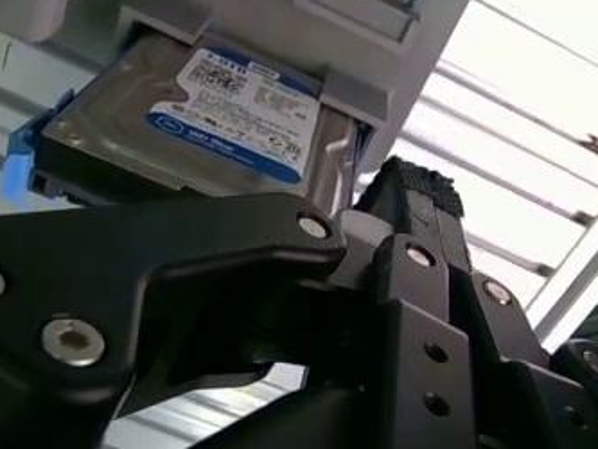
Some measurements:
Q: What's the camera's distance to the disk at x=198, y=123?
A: Around 0.270 meters.
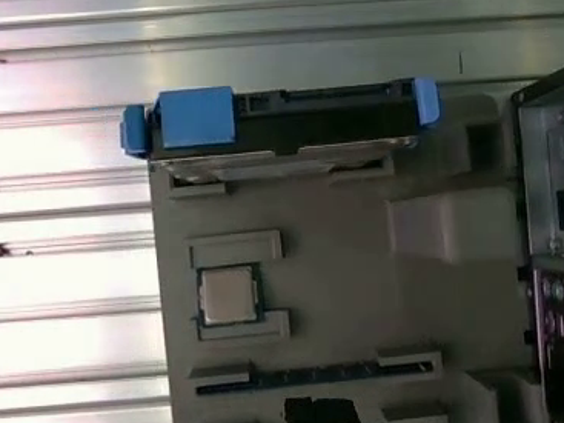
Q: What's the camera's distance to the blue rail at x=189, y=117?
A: Around 0.218 meters.
